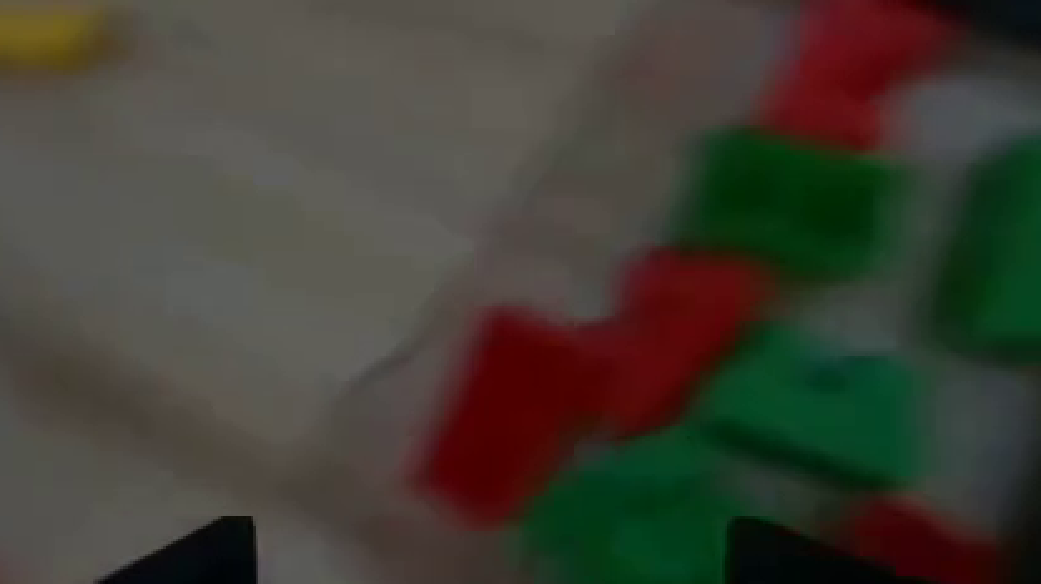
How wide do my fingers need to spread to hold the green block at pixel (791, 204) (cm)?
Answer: Approximately 3.9 cm
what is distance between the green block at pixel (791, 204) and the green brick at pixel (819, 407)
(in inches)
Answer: Approximately 2.5 in
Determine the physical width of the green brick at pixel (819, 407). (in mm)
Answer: Approximately 38 mm
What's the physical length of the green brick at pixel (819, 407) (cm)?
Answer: Approximately 6.2 cm
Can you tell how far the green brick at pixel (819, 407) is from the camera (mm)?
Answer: Approximately 244 mm
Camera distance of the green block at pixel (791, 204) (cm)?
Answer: Approximately 25.5 cm
